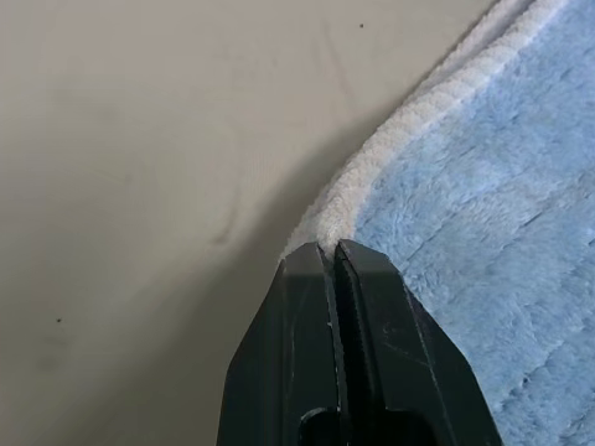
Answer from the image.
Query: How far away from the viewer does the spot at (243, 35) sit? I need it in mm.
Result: around 151 mm
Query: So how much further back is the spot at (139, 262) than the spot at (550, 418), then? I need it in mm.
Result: around 25 mm
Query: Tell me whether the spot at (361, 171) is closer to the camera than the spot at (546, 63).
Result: yep
